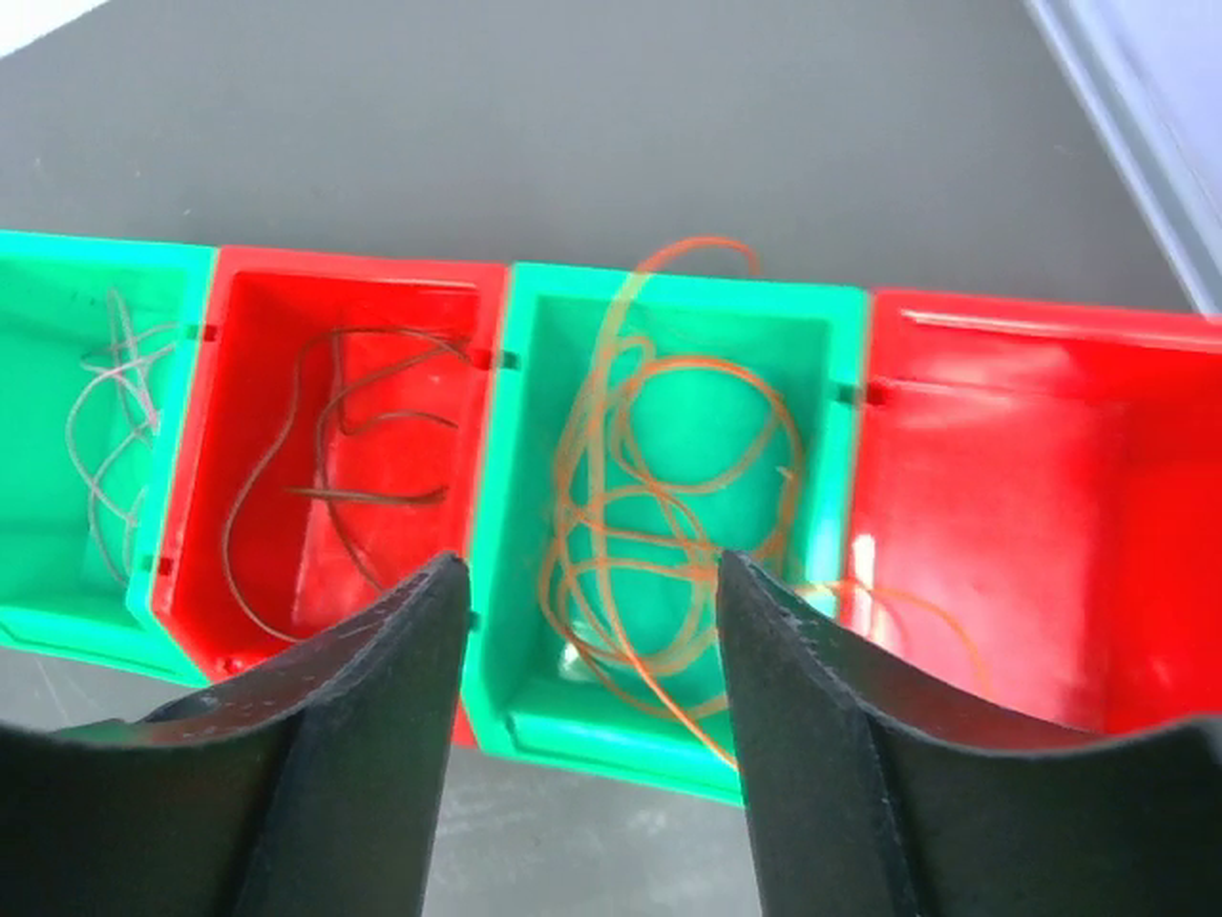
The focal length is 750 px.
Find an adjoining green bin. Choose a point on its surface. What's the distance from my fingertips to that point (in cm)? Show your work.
Where the fingertips would meet: at (592, 566), depth ~ 14.9 cm
Adjoining green bin: at (73, 610), depth ~ 33.2 cm
Forward = object depth - fingertip depth = 33.2 - 14.9 = 18.3 cm
Right of the fingertips ~ -23.7 cm
Down from the fingertips ~ 4.5 cm
Distance = sqrt(forward**2 + right**2 + down**2) = sqrt(18.3**2 + (-23.7)**2 + 4.5**2) = 30.3 cm
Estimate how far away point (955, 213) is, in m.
0.31
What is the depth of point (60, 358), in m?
0.34
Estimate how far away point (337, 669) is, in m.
0.09
